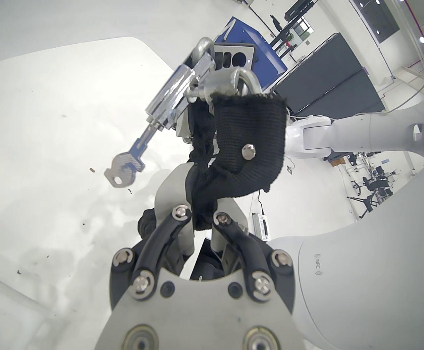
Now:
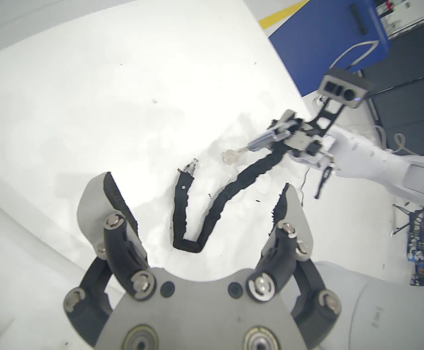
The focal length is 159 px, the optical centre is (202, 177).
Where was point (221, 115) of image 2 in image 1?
[135, 125]
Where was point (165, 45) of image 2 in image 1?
[75, 77]
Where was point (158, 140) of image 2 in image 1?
[67, 146]
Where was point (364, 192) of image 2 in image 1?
[316, 191]
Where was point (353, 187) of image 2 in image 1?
[305, 189]
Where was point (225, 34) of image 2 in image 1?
[134, 70]
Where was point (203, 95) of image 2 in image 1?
[115, 111]
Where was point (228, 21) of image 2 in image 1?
[136, 61]
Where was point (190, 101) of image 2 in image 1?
[102, 115]
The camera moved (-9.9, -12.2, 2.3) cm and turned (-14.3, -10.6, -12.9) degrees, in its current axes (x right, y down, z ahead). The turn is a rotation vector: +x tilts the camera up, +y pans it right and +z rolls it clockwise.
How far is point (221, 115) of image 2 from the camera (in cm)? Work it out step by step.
In image 1: (135, 125)
Lens distortion: small
Without the rotation = (135, 125) rotated by (14.3, 10.6, 12.9) degrees = (180, 69)
Shift in y = 69 − 115 = -46 px
Pixels from centre = 69 − 177 = -108 px
Depth = (focal length × move down − pixels from centre × move ahead) ÷ shift = (159 × (-12.2) − (-108) × 2.3) ÷ (-46) = (-1939.8 − (-248.4)) ÷ (-46) = -1691.4 ÷ (-46) = 36.8 cm
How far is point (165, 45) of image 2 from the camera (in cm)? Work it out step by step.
In image 1: (75, 77)
Lens distortion: too large to triangulate
Depth by eye ≈ 30.8 cm
